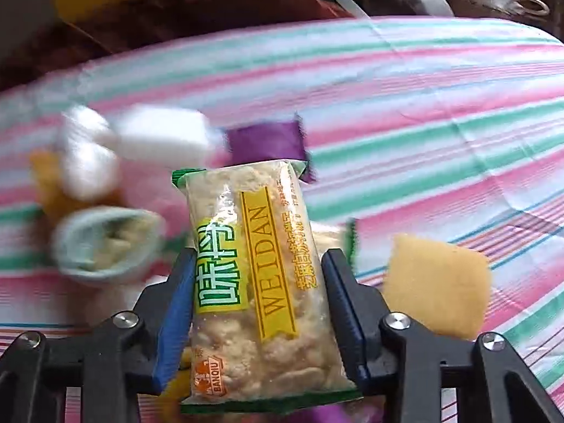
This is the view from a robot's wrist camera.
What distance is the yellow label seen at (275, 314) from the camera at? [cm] Looks like 9.7 centimeters.
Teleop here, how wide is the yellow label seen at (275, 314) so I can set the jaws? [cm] That'd be about 1.1 centimeters.
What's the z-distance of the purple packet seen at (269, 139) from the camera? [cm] Maybe 24.1 centimeters.
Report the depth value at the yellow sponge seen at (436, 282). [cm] Looks like 15.9 centimeters.
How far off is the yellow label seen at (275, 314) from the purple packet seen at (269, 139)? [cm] Roughly 15.8 centimeters.
